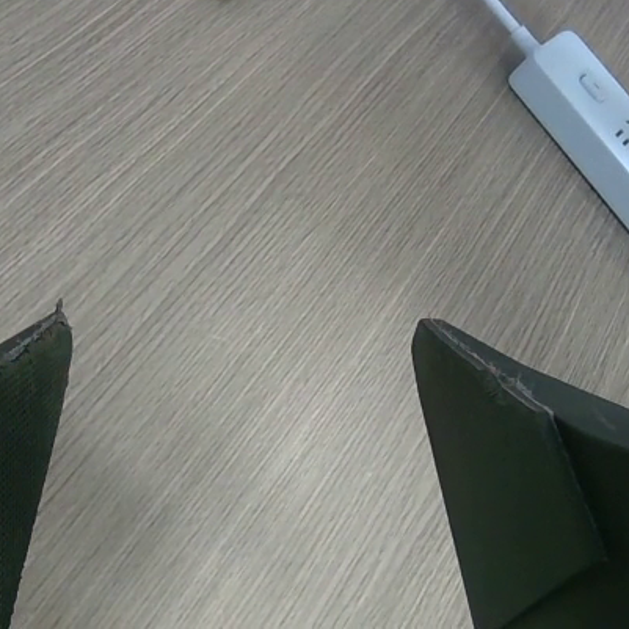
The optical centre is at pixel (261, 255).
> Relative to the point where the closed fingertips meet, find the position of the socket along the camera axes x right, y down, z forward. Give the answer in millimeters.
[210, -71, 195]
